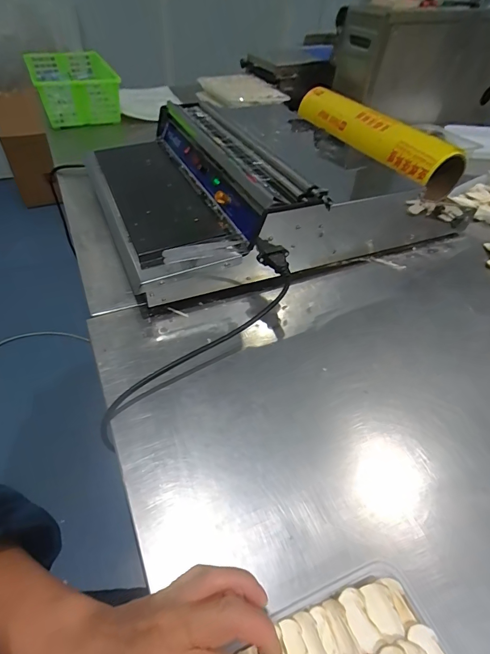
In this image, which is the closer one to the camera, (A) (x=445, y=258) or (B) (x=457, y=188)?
(A) (x=445, y=258)

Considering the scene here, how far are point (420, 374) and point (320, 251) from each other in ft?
0.75

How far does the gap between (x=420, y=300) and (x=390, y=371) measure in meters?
0.15

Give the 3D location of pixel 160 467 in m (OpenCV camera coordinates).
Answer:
(-0.084, 0.140, 0.337)

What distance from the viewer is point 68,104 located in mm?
936

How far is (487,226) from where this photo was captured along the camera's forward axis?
69.7 centimetres

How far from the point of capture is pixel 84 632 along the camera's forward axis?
20.6 centimetres

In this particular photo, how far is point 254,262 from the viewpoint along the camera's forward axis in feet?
1.79

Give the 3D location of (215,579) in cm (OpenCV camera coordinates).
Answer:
(-1.9, 16.6, 22.1)

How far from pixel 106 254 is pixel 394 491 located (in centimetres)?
51.5

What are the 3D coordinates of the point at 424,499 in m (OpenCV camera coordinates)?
(0.170, 0.164, 0.334)

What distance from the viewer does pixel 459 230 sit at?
67.1 centimetres

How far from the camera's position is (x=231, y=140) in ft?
1.99

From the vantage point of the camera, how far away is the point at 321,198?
0.49 m

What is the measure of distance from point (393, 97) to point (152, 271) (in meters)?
0.88

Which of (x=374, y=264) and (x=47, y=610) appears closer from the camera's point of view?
(x=47, y=610)

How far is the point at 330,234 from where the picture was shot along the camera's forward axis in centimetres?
53.8

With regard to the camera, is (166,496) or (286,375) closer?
(166,496)

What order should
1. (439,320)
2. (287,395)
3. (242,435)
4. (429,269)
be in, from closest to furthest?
(242,435), (287,395), (439,320), (429,269)

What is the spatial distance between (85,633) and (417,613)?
22.9 centimetres

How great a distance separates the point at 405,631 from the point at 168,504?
8.02 inches

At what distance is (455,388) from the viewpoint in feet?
1.41

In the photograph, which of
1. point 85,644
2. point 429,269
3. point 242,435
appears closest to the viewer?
point 85,644
